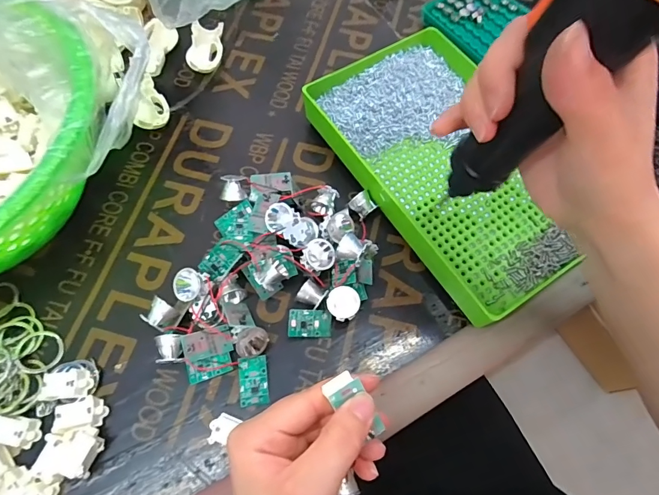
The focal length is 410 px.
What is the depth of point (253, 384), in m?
0.28
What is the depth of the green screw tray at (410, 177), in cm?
34.8
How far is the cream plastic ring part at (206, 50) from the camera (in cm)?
40.9
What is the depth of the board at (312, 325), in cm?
29.9
